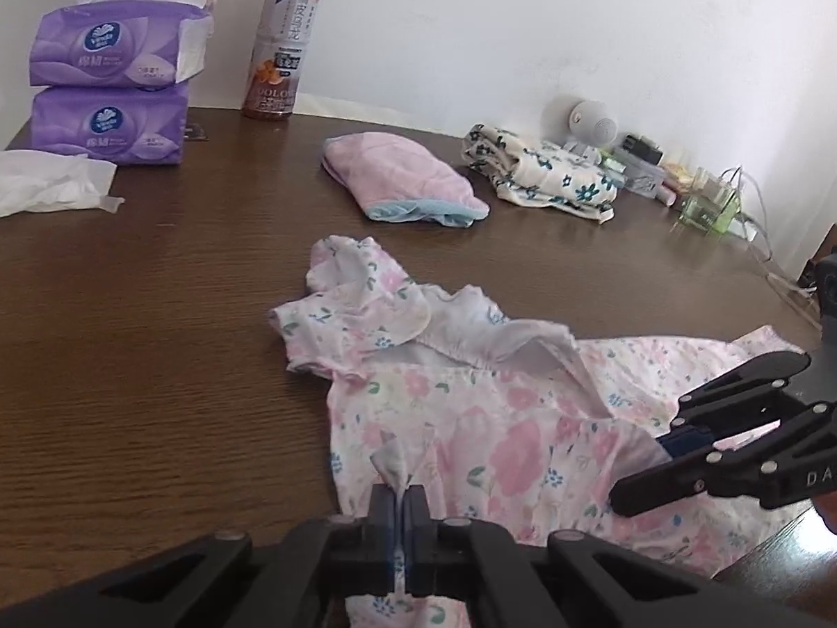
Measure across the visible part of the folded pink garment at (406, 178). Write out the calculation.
Physical span ≈ 13.0 cm
Endpoints: (328, 173), (470, 183)
Span in the image = √((470 − 328)² + (183 − 173)²) = 142 px
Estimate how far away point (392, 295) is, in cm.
28.9
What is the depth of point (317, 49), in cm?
57.2
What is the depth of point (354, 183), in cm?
41.9
